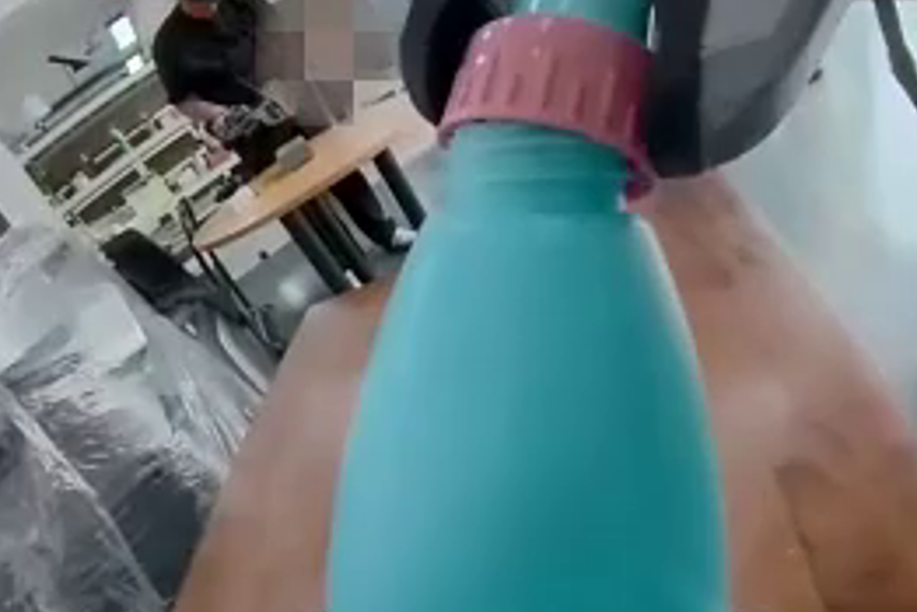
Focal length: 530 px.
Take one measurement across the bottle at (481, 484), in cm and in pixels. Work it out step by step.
True span ≈ 5.2 cm
Edge pixels: (341, 484), (715, 484)
Span in the image = 715 - 341 = 374 px
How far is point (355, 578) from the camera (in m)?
0.07
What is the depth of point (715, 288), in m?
0.43
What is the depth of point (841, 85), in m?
2.22
